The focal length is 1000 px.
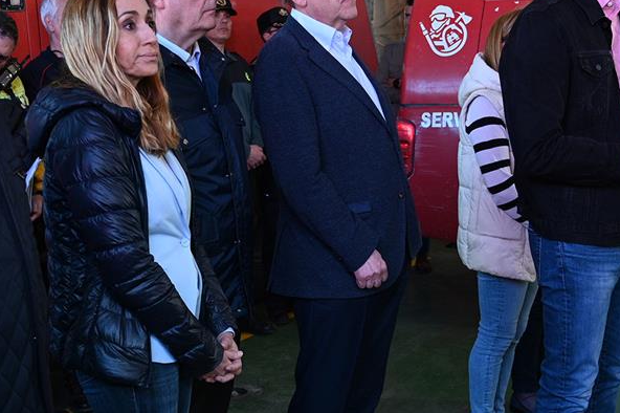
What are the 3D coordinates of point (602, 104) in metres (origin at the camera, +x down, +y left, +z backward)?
(-0.29, -0.84, -2.85)

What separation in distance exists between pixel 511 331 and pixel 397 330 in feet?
6.98

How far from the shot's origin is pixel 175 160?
254 cm

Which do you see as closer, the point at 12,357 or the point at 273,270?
the point at 12,357

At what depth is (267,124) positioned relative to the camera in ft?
10.1

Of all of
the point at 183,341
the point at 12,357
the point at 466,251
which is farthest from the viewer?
the point at 466,251

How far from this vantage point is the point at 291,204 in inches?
121

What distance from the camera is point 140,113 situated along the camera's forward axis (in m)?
2.38

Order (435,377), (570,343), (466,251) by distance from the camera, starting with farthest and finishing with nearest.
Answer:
(435,377) > (466,251) > (570,343)

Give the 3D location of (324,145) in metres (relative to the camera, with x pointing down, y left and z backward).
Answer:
(-0.19, -0.04, -3.08)

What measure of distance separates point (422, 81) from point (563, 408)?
3274 mm

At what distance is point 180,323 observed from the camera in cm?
232

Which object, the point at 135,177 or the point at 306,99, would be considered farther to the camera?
the point at 306,99

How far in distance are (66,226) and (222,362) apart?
51 cm

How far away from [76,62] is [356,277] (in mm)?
1094

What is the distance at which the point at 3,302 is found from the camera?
1.87m

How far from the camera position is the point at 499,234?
3955 millimetres

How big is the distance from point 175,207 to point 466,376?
310 centimetres

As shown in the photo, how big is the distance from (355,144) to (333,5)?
42 centimetres

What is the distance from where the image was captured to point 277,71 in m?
3.07

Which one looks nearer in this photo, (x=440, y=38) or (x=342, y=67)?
(x=342, y=67)

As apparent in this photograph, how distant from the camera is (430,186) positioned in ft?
19.3

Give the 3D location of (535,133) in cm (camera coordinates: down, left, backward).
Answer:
(-20, -63, -279)
